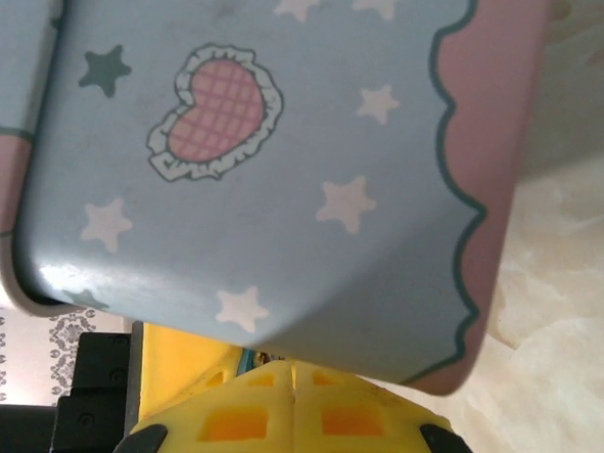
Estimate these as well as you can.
estimated depth of the point at (599, 105): 0.112 metres
estimated depth of the point at (566, 412): 0.127 metres
estimated depth of the point at (560, 284): 0.127 metres
estimated depth of the point at (531, 201): 0.137 metres
estimated depth of the point at (578, 43): 0.117 metres
estimated depth of the point at (110, 367): 0.162 metres
the point at (542, 445) depth from viewpoint: 0.138 metres
